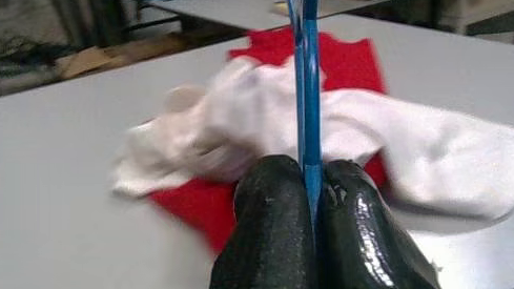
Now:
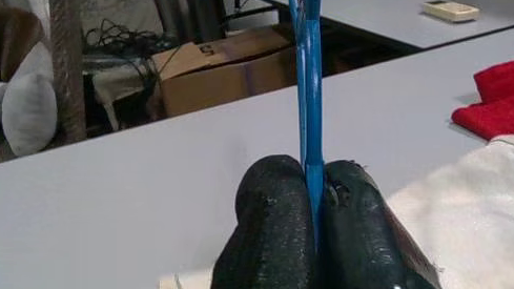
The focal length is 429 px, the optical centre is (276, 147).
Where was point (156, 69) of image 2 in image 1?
[60, 71]
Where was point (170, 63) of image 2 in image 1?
[73, 64]
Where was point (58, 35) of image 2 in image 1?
out of view
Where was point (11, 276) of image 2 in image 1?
out of view
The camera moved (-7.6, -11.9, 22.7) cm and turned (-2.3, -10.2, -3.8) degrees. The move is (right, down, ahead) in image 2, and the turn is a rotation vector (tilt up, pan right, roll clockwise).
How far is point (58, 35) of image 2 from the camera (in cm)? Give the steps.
Same point in image 1: out of view, so can't triangulate
Depth: about 103.5 cm
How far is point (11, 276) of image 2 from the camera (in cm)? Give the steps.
Same point in image 1: out of view, so can't triangulate
Depth: about 30.8 cm
